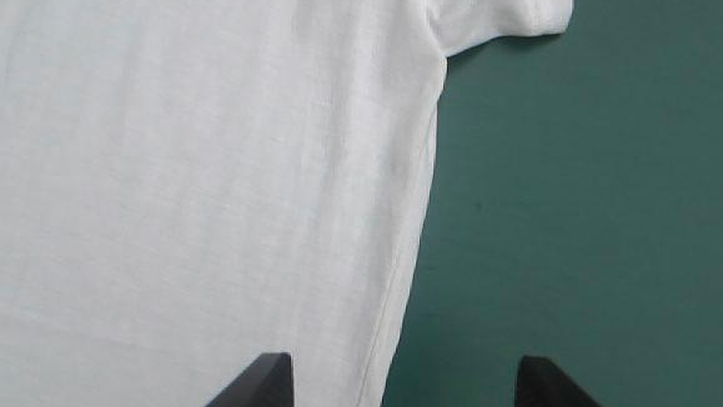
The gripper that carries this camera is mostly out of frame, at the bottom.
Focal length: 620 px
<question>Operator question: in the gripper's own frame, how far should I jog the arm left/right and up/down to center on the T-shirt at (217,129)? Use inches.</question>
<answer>left by 3.3, up by 0.8</answer>
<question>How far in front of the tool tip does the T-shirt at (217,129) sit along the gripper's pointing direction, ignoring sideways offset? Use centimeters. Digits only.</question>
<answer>17.3</answer>
